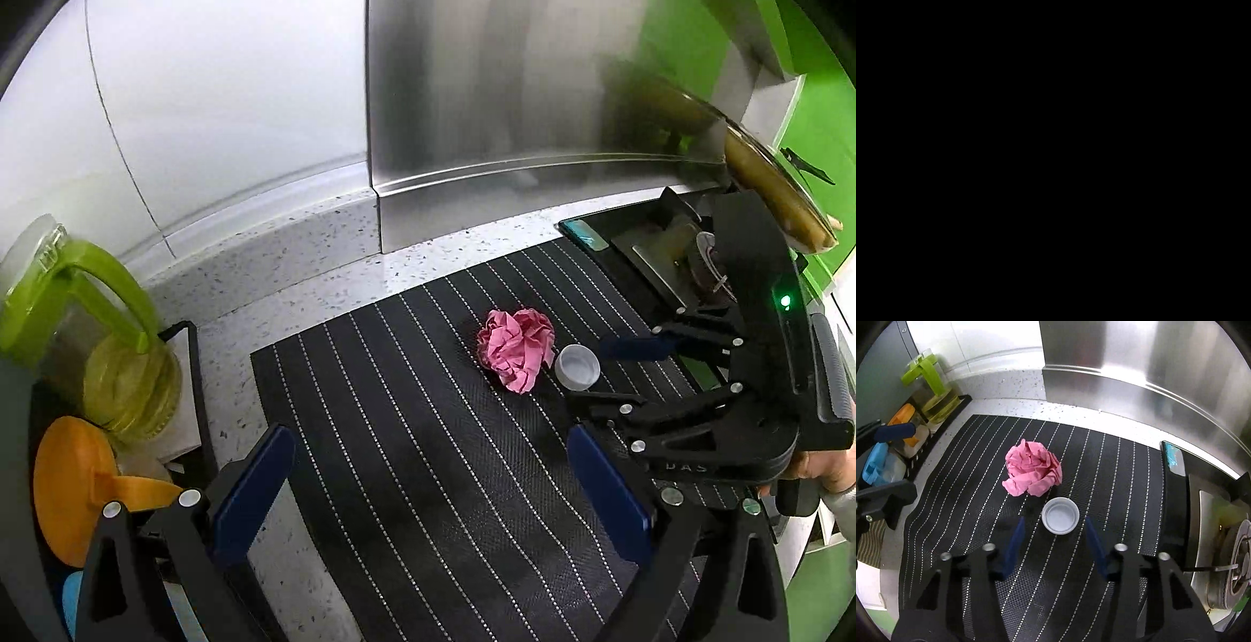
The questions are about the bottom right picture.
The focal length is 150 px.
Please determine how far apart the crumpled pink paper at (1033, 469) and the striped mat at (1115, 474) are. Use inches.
About 3.4 inches.
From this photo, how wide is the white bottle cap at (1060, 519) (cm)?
3.2 centimeters wide.
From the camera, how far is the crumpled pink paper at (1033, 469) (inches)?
I'd estimate 5.2 inches.
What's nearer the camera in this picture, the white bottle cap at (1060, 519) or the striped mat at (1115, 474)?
I'd say the white bottle cap.
